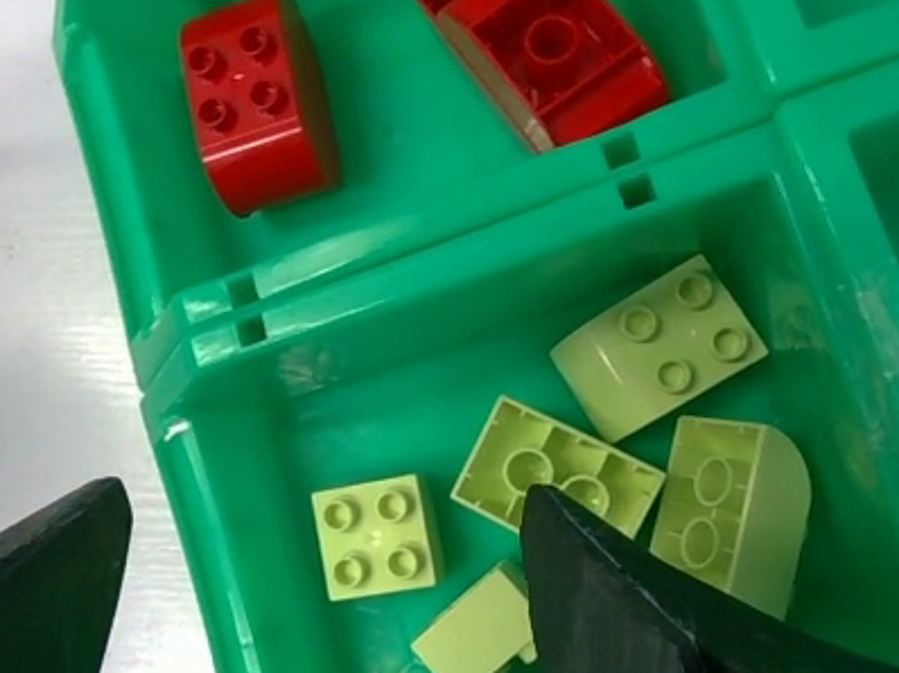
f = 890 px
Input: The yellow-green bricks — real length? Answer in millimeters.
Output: 46mm
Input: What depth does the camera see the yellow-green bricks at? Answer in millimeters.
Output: 231mm
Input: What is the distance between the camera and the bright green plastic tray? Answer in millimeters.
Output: 207mm
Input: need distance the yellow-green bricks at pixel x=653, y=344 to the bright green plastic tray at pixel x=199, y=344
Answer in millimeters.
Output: 117mm
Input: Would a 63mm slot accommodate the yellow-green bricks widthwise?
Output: yes
